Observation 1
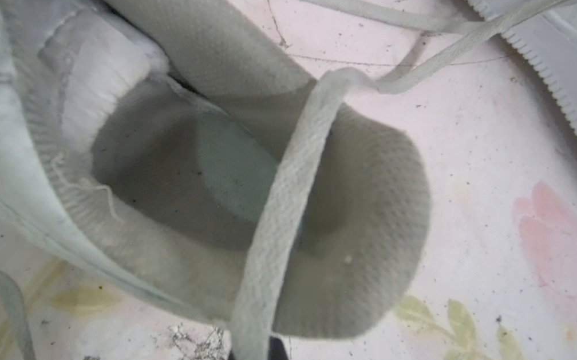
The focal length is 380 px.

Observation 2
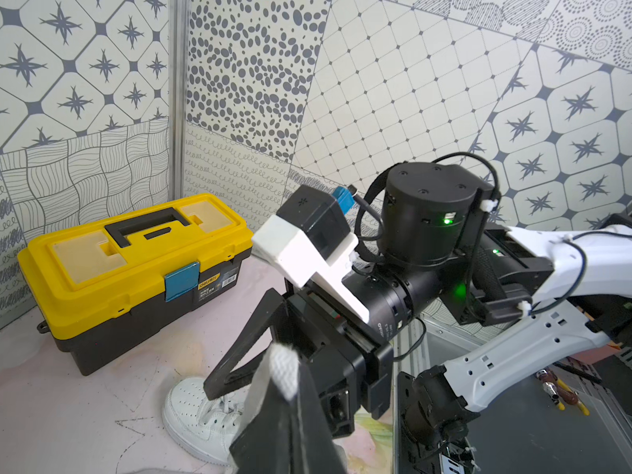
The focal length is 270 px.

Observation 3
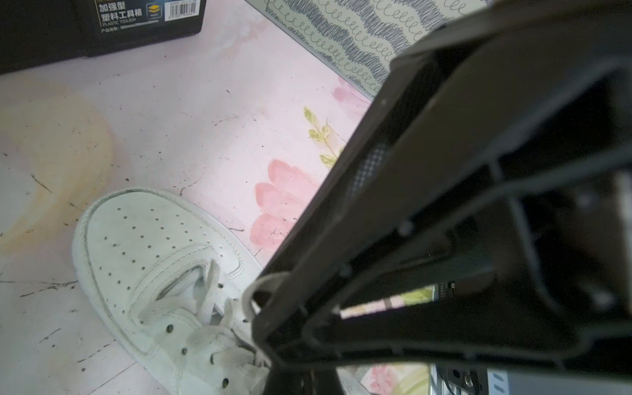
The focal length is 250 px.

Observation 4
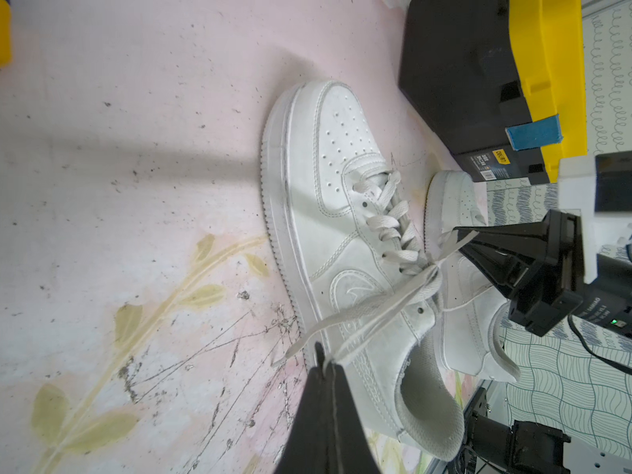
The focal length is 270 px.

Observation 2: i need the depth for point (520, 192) Looking through the camera, point (520, 192) is about 59.4 cm away.
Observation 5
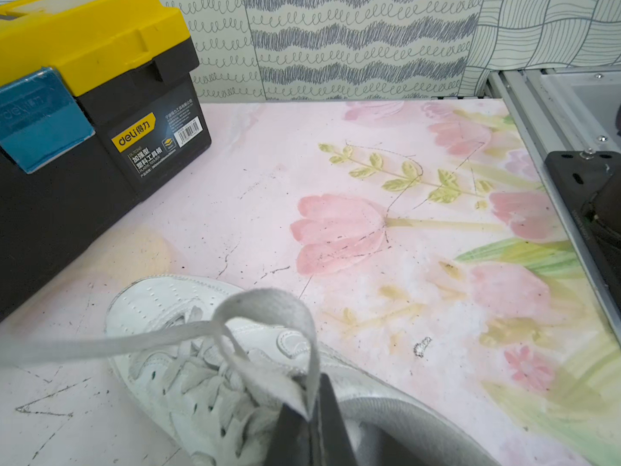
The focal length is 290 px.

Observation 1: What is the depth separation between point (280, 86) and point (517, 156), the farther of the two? Point (517, 156) sits deeper in the scene than point (280, 86), by 14.4 cm.
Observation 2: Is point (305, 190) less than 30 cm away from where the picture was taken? Yes.
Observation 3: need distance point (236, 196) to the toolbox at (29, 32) The direct distance between point (236, 196) and the toolbox at (29, 32) works out to 19.5 cm.
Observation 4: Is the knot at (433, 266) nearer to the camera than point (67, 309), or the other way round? Out of point (67, 309) and the knot at (433, 266), closest to the camera is point (67, 309).
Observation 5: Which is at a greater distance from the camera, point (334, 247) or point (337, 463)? Given point (334, 247) and point (337, 463), the farther one from the lens is point (334, 247).
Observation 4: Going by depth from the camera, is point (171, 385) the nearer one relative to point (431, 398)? Yes.
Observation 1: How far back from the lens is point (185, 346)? The camera is separated from point (185, 346) by 16.8 cm.
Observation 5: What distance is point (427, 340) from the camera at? Looking through the camera, point (427, 340) is about 22.5 cm away.
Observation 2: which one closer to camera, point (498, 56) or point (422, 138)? Comparing point (498, 56) with point (422, 138), the nearer to the camera is point (498, 56).
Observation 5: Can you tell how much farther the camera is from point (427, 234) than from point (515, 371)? Relative to point (515, 371), point (427, 234) is further back by 8.0 cm.
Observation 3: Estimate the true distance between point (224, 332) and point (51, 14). Point (224, 332) and point (51, 14) are 25.3 cm apart.
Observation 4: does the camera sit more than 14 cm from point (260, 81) Yes.
